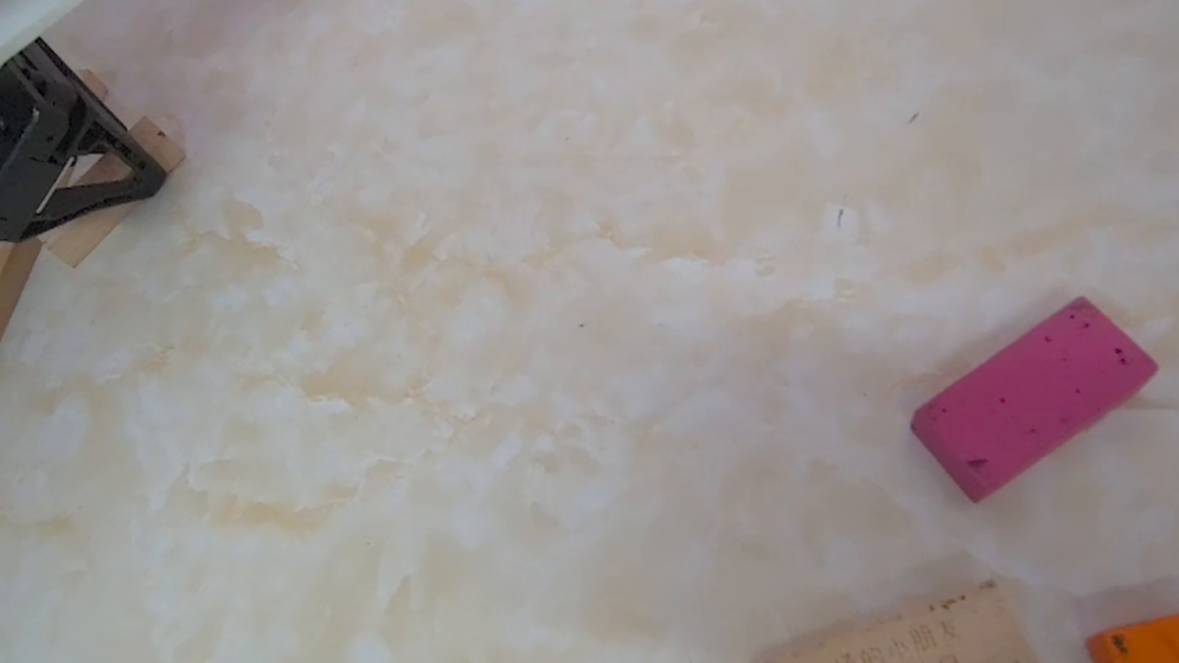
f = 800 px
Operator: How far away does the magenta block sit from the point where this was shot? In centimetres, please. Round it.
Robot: 23 cm.
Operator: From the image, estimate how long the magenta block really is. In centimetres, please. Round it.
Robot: 6 cm.
